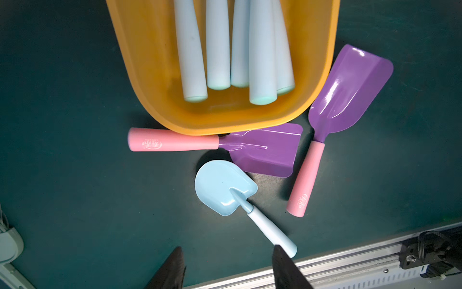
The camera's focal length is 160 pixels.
Where do I need to move, side to side and up and down, to be pointing at the yellow box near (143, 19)?
Options: 7.8 centimeters right / 12.3 centimeters up | 7.8 centimeters left / 12.3 centimeters up | 7.8 centimeters right / 12.3 centimeters down | 7.8 centimeters left / 12.3 centimeters down
Answer: 7.8 centimeters left / 12.3 centimeters up
How far forward along the gripper's pointing direction does the purple shovel near (262, 149) sit relative to the gripper's fingertips?
Options: 2.5 centimeters | 13.4 centimeters | 7.6 centimeters | 4.4 centimeters
Answer: 13.4 centimeters
Sideways move to line up with the pink handle near (304, 184), please.
Options: 10.8 centimeters right | 10.8 centimeters left
Answer: 10.8 centimeters right
distance camera the yellow box
Options: 7.2 centimeters | 14.8 centimeters
Answer: 14.8 centimeters
